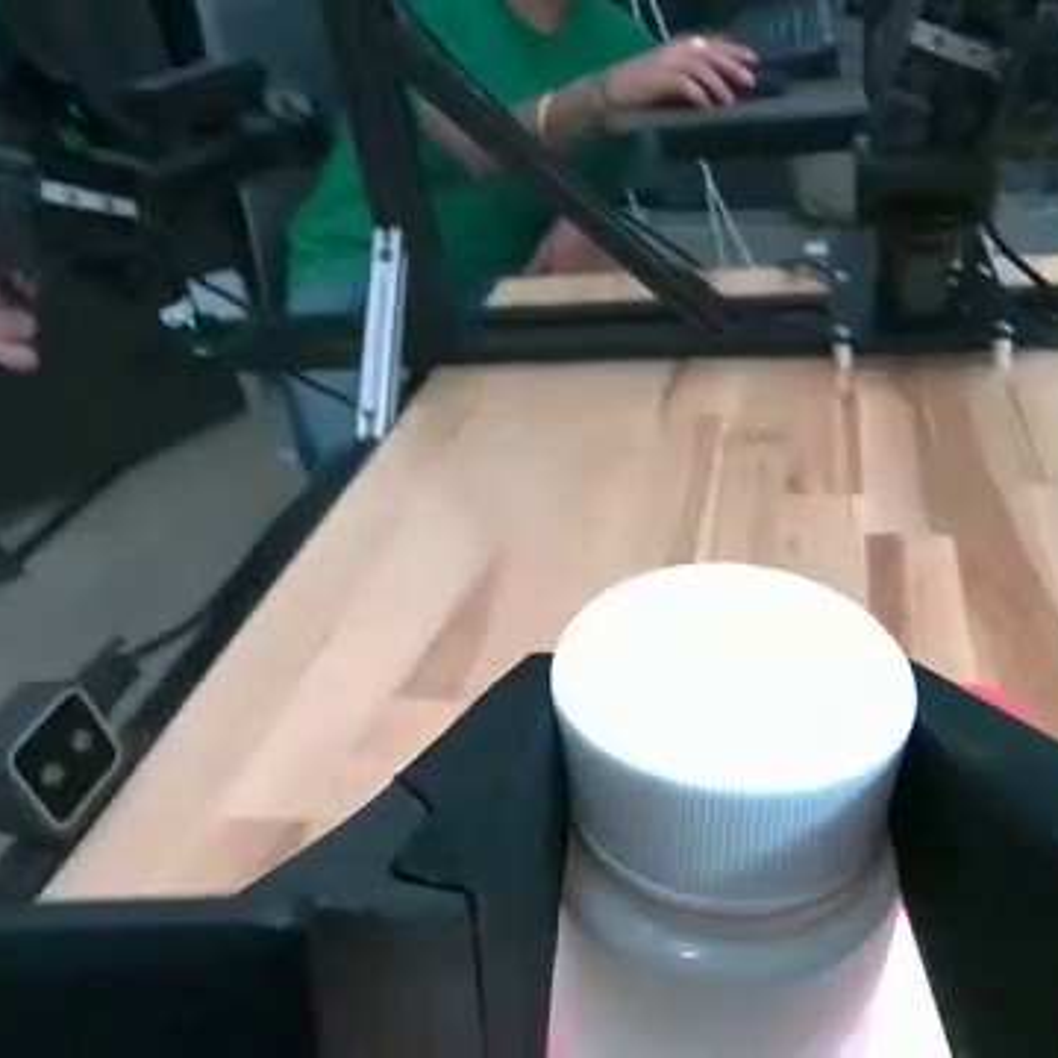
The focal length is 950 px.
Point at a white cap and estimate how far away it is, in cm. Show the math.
Position in the image: (730, 674)
Opposite edges: (697, 910), (754, 568)
Size in the image = √((754 − 697)² + (910 − 568)²) = 347 px
Real size ≈ 3.5 cm
Depth = focal length × real size ÷ size in the image = 950 × 3.5 ÷ 347 = 9.6 cm
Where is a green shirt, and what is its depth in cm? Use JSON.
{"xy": [521, 60], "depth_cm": 117.5}
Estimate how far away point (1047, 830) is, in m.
0.066
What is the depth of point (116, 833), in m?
0.390
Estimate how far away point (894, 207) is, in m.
0.615
